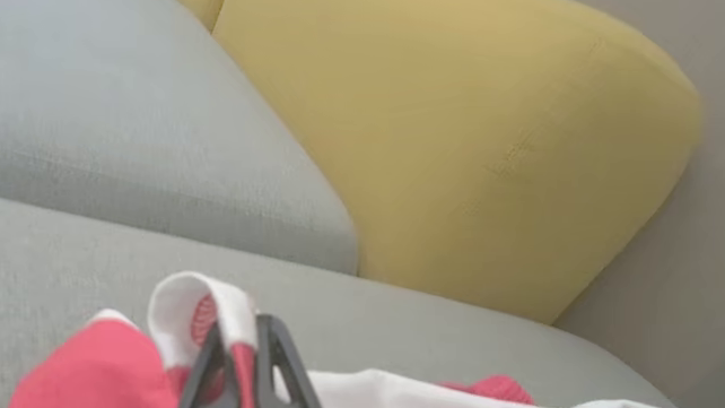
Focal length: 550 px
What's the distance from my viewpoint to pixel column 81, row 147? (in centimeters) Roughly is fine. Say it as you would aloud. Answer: Fifty centimetres.
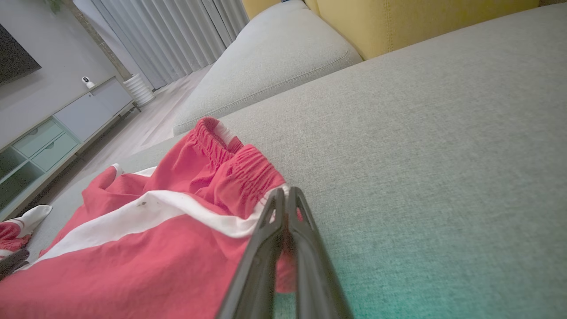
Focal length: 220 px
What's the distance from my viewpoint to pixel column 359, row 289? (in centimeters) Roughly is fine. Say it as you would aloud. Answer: Eleven centimetres.
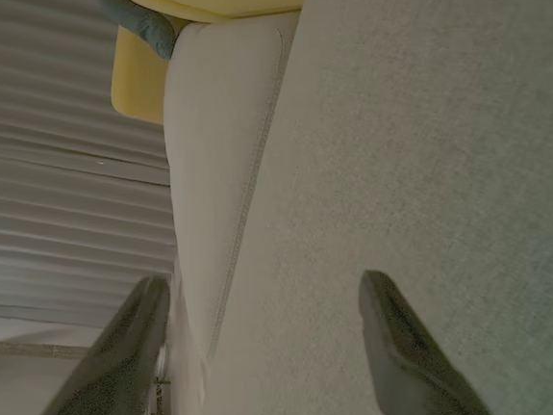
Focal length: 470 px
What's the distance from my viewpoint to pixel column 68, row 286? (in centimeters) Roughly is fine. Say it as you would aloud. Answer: Four hundred centimetres.
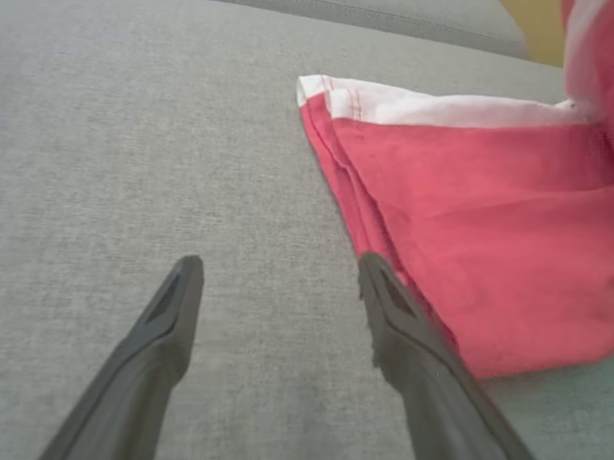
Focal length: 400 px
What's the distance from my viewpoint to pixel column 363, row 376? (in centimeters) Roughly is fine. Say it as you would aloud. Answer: Fourteen centimetres.
